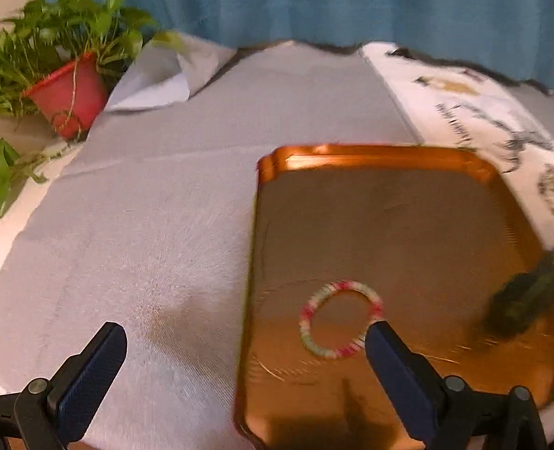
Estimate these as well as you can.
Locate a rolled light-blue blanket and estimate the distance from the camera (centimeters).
Not in frame.
What's the z-distance of the grey cloth at (137, 214) from the camera in centimeters? Leave out the unit.
25.9
Which of these is closer to the viewer: the red pot or pixel (253, 327)?
pixel (253, 327)
Camera distance of pixel (330, 179) in centimeters? Leave out the unit.
26.0
